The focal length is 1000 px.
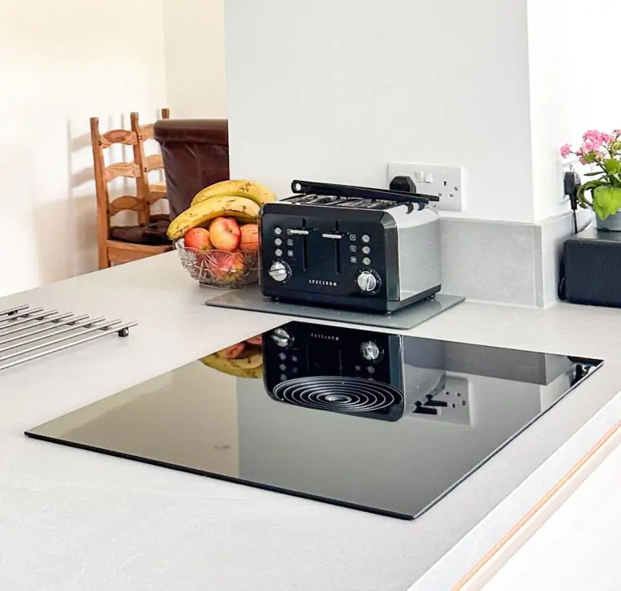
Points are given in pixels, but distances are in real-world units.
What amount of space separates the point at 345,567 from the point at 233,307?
33.7 inches

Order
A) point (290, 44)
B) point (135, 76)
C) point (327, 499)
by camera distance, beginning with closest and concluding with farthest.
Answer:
1. point (327, 499)
2. point (290, 44)
3. point (135, 76)

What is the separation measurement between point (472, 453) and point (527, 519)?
0.08 m

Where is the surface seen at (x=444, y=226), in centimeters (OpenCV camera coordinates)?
(22, -11, 160)

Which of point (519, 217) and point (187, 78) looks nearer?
point (519, 217)

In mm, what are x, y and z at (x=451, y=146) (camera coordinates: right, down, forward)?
(223, -238, 1581)

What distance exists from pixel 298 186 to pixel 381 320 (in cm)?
29

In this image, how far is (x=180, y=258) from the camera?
1703mm

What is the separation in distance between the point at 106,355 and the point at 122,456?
1.24ft

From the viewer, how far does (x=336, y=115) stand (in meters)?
1.68

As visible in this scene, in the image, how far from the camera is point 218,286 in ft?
5.60

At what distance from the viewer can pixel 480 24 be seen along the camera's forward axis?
4.94ft

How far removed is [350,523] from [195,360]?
1.74 ft

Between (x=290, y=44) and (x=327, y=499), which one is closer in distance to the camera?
(x=327, y=499)

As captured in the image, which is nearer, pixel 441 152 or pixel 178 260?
pixel 441 152

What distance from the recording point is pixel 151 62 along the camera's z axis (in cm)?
482

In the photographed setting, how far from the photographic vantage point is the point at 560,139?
1.59 metres

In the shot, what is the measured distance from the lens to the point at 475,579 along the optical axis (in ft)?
2.75

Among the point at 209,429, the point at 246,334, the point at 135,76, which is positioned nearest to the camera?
the point at 209,429

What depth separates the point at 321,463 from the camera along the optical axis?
3.12ft

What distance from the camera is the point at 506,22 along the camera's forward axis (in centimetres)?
149

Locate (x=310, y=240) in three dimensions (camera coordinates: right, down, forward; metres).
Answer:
(0.00, -0.08, 1.52)

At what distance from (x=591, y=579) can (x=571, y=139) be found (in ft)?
2.58
